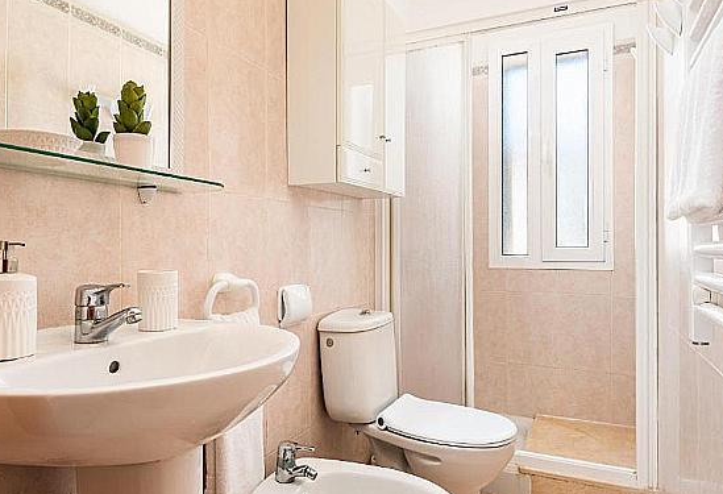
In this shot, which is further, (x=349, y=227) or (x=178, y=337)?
(x=349, y=227)

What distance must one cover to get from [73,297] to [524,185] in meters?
2.37

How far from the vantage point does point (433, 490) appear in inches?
61.0

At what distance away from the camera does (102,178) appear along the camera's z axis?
3.77 ft

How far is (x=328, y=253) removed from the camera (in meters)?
2.11

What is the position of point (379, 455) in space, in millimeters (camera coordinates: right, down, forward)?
(71, 787, 2090)

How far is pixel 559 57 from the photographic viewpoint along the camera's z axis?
2.81 metres

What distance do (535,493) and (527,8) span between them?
216 centimetres

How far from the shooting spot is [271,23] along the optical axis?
1.76 meters

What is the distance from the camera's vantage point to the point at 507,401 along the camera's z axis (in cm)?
305

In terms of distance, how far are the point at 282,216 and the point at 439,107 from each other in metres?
1.12

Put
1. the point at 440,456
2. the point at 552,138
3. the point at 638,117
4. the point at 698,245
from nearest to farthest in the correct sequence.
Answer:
the point at 698,245 → the point at 440,456 → the point at 638,117 → the point at 552,138

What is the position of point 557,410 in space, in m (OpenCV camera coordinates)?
(1.06, 0.88, 2.95)

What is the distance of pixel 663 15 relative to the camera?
1.18m

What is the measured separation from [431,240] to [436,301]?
0.29 meters

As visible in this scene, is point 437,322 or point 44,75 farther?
point 437,322

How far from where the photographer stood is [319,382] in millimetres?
2043

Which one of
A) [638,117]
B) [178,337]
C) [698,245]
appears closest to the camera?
[698,245]

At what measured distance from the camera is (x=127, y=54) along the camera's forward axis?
4.07 ft

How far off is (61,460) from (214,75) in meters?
1.07

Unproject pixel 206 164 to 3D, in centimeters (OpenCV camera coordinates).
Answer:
(-41, -22, 147)

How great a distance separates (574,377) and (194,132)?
2371mm
